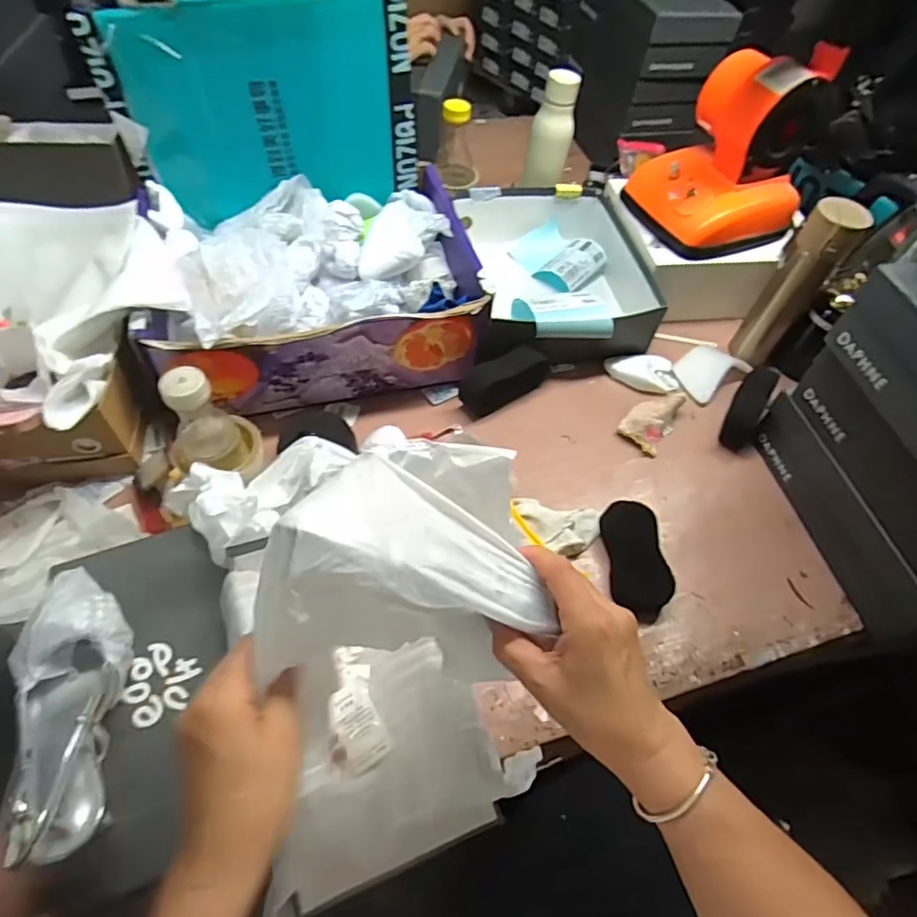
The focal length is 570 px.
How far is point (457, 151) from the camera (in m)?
0.897
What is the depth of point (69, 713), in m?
0.427
